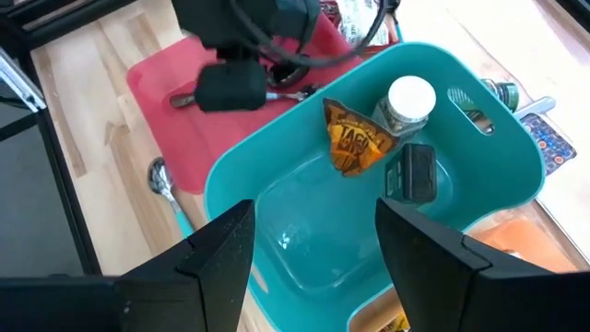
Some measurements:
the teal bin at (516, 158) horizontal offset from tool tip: 8 inches right
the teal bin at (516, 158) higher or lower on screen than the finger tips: higher
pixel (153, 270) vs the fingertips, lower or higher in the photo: lower
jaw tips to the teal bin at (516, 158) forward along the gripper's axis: 6 inches
